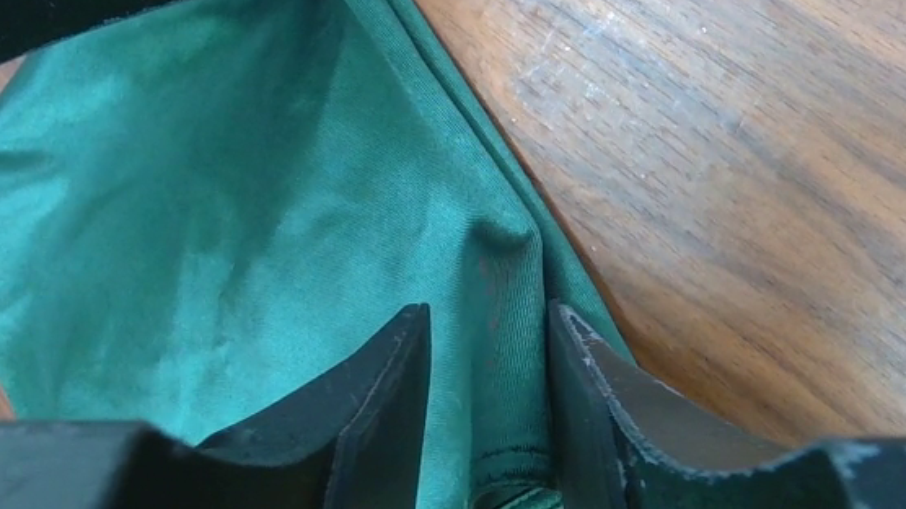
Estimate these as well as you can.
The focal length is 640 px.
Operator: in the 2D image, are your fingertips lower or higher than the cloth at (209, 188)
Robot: In the 2D image, the fingertips appear lower than the cloth at (209, 188).
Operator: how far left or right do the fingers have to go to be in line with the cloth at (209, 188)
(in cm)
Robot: Looks like 9.5 cm to the left.
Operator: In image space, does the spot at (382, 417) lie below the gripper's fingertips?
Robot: Yes.
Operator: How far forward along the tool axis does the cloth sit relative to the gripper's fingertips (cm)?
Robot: Approx. 7.0 cm.
